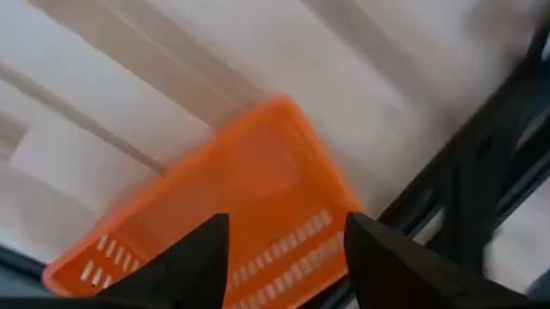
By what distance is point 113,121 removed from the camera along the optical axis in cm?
20.7

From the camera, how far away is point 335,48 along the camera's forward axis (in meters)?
0.223

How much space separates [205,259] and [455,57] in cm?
23.7

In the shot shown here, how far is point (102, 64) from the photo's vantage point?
0.194 metres

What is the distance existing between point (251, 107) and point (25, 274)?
195 millimetres

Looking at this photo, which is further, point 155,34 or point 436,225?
point 436,225

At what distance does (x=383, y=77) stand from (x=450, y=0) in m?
0.061

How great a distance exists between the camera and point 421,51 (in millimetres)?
238

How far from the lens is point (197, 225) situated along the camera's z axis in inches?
9.72

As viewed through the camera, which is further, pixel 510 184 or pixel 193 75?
pixel 510 184

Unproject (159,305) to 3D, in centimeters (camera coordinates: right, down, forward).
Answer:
(-1.8, 2.3, 5.2)

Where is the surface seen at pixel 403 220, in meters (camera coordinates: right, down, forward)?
(0.098, 0.051, 0.271)

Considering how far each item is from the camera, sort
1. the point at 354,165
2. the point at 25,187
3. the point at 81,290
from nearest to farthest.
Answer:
the point at 81,290
the point at 25,187
the point at 354,165

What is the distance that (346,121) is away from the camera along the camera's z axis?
0.801 ft

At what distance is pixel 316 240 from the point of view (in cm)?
25.0

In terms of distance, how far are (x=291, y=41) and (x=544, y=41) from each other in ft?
0.556

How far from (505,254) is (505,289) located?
1.036ft

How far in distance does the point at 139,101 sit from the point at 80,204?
0.267 ft

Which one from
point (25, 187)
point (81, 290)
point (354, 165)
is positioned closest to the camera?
point (81, 290)

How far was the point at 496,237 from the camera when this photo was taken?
31.0 centimetres

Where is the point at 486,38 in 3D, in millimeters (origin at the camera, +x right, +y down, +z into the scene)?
(142, -78, 245)

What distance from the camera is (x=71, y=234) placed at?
0.744ft
